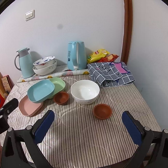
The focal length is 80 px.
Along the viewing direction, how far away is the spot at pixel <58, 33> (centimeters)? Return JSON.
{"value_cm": 50.7}
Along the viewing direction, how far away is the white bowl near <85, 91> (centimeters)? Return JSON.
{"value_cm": 37.5}
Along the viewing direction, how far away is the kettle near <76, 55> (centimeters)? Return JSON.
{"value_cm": 44.4}
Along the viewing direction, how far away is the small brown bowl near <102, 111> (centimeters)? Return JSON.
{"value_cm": 30.0}
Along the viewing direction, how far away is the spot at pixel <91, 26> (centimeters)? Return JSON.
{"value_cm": 50.6}
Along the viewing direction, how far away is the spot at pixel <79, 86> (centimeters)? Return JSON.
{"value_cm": 37.4}
